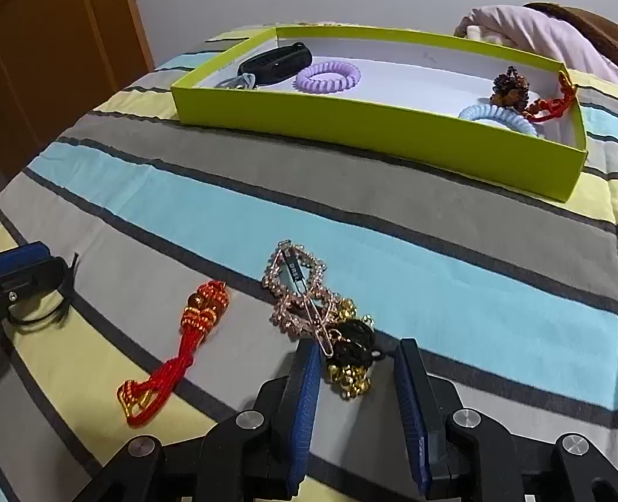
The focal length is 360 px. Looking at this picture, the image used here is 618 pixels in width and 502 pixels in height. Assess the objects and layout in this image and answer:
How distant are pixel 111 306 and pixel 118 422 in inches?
2.35

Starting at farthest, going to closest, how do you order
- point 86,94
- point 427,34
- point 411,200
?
point 86,94 → point 427,34 → point 411,200

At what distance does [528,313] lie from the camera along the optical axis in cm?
12.3

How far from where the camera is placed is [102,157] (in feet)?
0.848

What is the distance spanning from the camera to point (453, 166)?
17.9 cm

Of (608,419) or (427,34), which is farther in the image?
(427,34)

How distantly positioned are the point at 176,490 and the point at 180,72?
0.411 meters

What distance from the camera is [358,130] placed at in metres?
0.192

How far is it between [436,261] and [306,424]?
90 mm

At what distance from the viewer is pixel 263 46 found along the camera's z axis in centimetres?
31.6

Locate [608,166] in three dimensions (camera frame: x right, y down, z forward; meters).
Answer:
(0.189, -0.057, 0.168)

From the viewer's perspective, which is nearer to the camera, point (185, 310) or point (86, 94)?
point (185, 310)

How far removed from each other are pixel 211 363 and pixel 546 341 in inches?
5.11

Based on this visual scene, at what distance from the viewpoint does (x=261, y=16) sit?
1.085 meters

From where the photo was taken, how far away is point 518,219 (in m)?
0.153

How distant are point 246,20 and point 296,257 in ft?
4.186

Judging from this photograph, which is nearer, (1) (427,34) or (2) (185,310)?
(2) (185,310)

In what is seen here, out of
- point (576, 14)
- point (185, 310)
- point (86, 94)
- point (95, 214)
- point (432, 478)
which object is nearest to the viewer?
point (432, 478)

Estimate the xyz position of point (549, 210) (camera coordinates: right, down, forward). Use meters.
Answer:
(0.121, -0.022, 0.154)

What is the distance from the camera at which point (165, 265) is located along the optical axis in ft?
0.557

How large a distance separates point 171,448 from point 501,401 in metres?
0.105

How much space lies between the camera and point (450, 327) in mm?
127

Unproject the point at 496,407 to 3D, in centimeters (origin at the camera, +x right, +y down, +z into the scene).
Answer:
(6.3, 5.4, 10.3)
